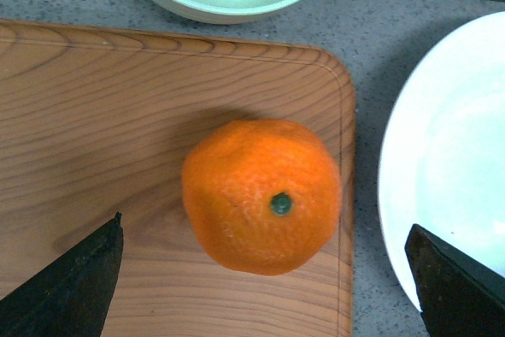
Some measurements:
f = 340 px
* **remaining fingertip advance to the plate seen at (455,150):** 5.2 in
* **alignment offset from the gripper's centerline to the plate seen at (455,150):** Right: 5.8 in / down: 1.5 in
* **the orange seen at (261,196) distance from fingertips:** 1.2 in
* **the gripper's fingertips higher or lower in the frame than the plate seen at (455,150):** Lower
